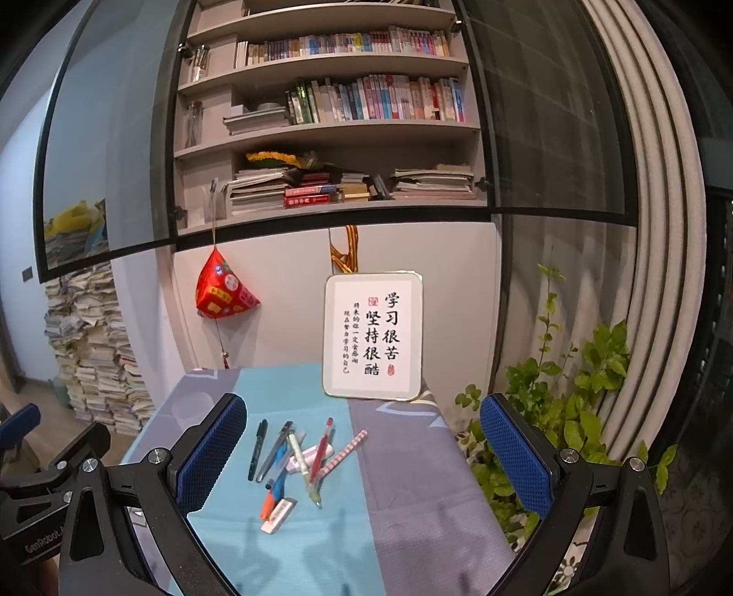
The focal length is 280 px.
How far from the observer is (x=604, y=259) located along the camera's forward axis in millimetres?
470

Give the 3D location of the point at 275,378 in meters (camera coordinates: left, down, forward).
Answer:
(0.203, 0.149, 0.610)

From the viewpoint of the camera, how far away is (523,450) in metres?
0.071

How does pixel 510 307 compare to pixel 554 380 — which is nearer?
pixel 554 380

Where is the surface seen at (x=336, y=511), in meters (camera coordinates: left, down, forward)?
(0.035, 0.249, 0.292)

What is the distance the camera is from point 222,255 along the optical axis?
2.488 ft

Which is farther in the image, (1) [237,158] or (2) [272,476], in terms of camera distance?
(1) [237,158]

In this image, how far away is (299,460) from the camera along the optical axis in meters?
0.356

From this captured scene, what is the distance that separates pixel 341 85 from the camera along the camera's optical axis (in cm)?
75.4

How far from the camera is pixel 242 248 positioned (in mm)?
760

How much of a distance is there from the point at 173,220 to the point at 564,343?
1.239m

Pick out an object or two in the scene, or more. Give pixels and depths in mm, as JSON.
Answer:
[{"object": "cup", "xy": [193, 411], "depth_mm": 377}, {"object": "eraser", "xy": [278, 516], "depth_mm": 272}, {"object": "pink checked pen", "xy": [344, 454], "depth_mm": 382}]

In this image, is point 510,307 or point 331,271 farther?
point 510,307

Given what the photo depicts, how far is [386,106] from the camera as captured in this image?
30.93 inches

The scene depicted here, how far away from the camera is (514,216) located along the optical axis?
805mm

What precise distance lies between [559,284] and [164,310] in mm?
1182

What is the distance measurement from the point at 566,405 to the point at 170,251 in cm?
118.5

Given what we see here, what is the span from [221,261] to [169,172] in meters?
0.379
